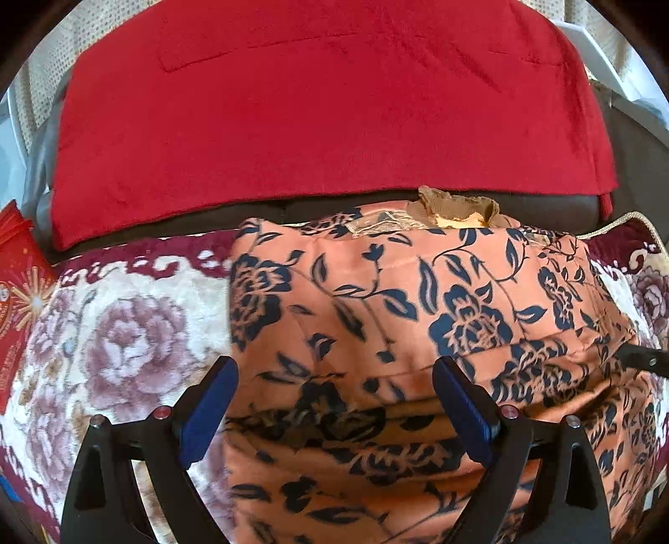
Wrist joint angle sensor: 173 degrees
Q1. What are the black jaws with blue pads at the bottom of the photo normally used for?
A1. Gripping and holding objects.

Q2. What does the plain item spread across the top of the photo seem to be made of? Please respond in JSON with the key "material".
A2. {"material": "fabric"}

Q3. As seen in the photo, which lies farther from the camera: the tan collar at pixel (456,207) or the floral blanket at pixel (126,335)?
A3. the tan collar

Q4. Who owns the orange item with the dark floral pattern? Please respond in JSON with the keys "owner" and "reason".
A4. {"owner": null, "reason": "The photo does not show who owns the item."}

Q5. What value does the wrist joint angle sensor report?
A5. The wrist joint angle sensor reports 173 degrees.

